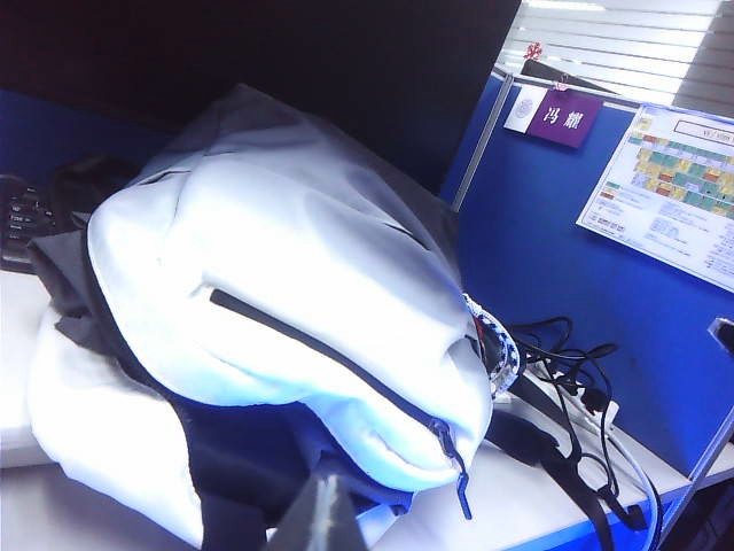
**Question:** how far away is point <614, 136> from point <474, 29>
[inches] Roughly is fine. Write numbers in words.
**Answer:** twelve inches

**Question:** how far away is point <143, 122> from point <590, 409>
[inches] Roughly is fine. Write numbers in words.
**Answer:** twenty-seven inches

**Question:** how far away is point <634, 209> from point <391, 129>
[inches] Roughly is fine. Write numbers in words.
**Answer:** sixteen inches

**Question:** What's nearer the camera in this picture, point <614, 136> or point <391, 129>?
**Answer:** point <391, 129>

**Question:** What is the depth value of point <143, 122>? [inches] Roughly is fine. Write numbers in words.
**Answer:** twenty-two inches

